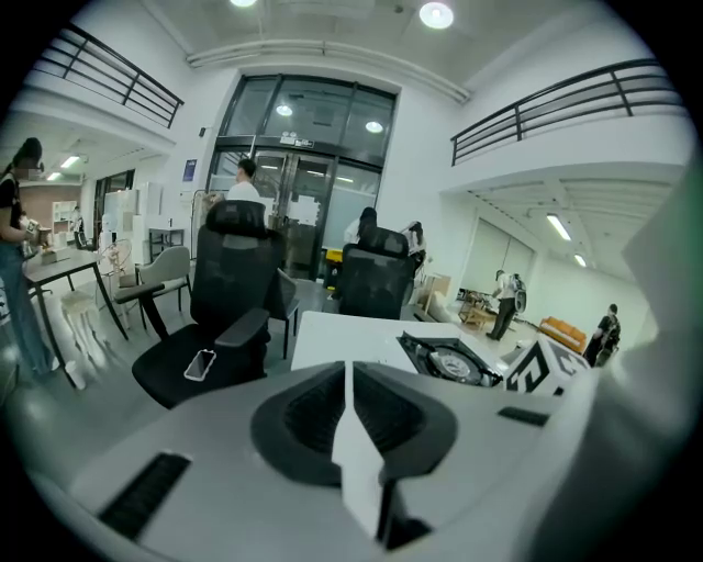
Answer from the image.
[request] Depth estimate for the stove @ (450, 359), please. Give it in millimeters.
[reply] 324
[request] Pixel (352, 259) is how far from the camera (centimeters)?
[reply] 105.9
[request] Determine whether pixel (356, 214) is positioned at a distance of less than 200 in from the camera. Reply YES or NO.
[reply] YES
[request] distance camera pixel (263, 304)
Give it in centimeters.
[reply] 72.9
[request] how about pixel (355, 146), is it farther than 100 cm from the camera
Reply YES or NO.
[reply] YES
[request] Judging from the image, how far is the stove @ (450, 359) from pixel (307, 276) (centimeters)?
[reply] 322.1
